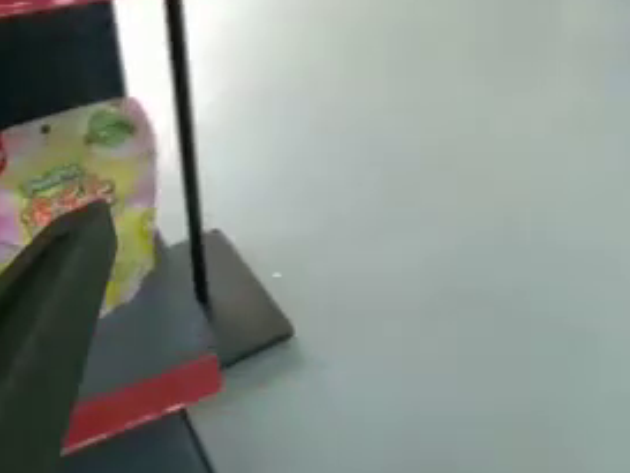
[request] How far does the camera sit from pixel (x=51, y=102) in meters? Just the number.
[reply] 0.85
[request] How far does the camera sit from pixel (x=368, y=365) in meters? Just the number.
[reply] 1.32
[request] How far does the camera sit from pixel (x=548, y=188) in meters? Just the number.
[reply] 1.70
